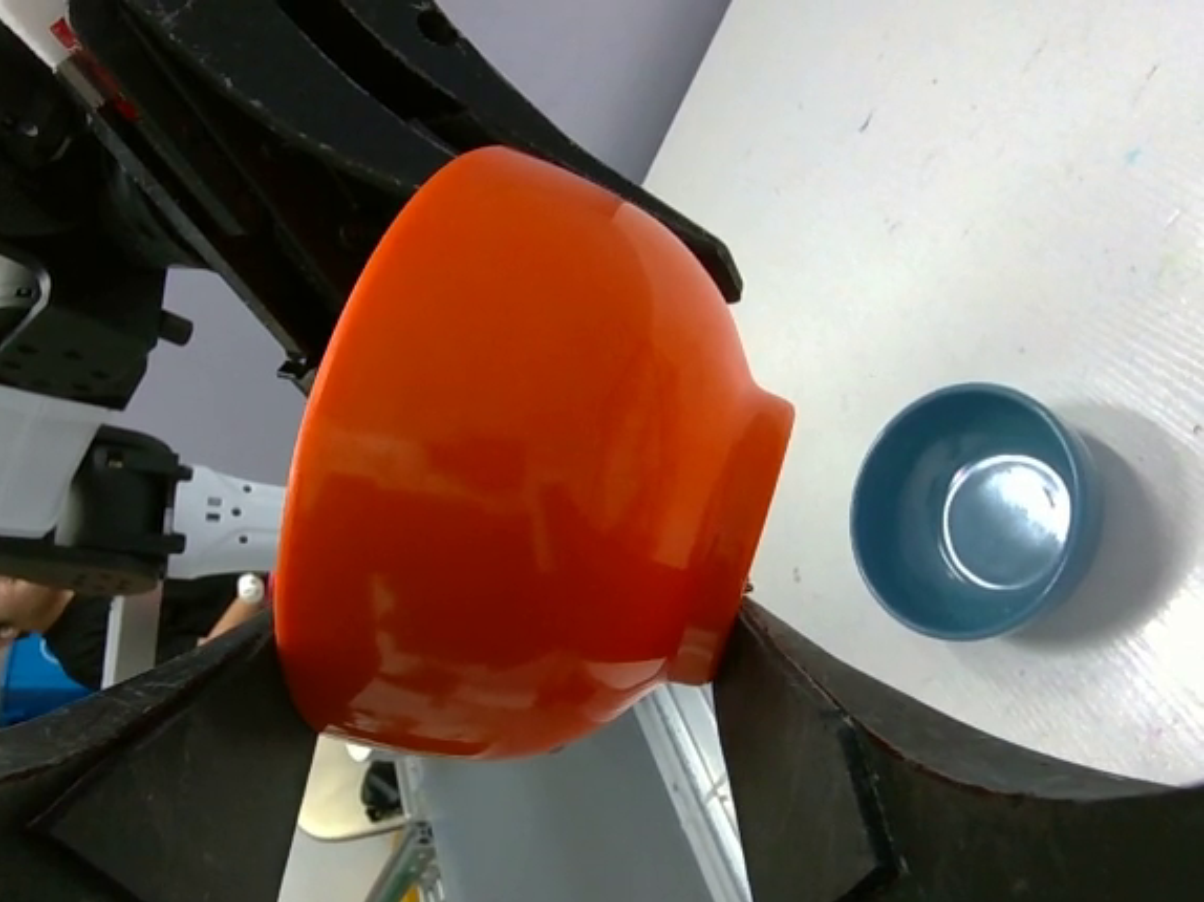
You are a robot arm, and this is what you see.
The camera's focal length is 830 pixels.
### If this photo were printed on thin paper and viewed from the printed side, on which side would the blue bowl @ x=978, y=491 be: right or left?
right

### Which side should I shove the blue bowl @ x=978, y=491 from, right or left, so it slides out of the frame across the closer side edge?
left

